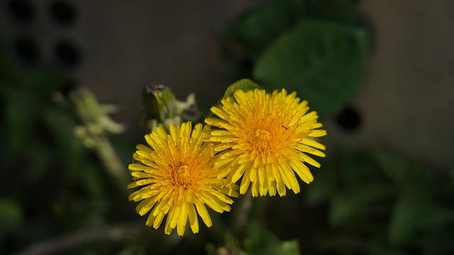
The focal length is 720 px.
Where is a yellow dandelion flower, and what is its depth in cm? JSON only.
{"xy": [264, 141], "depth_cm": 22.6}
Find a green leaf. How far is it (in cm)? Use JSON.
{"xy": [316, 63], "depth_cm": 28.9}
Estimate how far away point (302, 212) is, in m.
0.34
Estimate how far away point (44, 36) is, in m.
0.36
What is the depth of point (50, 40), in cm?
36.4
